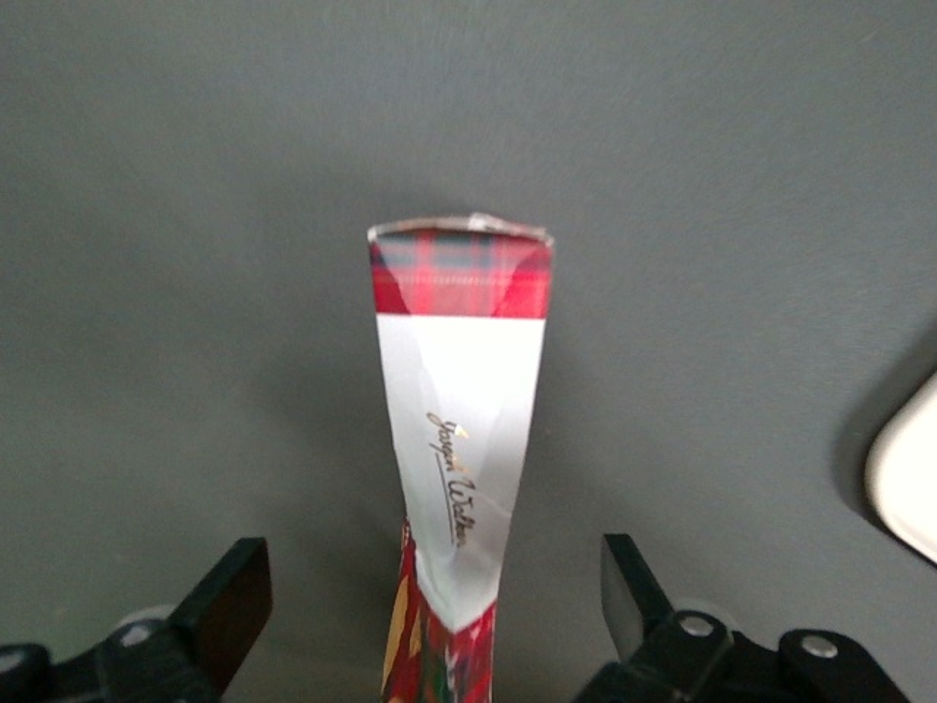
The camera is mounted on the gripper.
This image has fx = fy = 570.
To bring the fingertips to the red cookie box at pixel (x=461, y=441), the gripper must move 0.4 inches right, 1.6 inches up and 1.4 inches back.
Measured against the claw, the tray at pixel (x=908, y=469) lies right.
